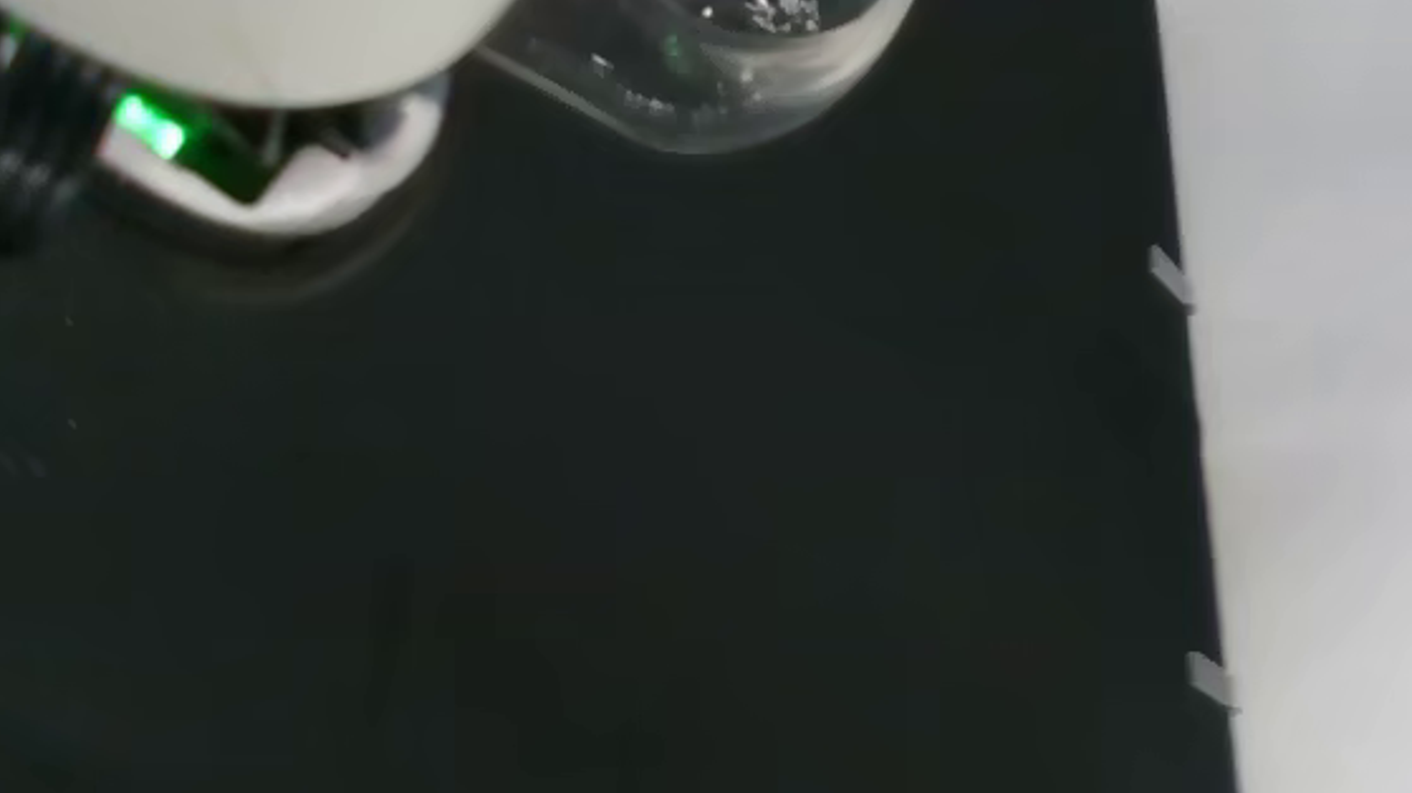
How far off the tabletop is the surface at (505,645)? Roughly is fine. 0 centimetres
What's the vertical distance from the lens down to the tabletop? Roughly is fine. 31 centimetres
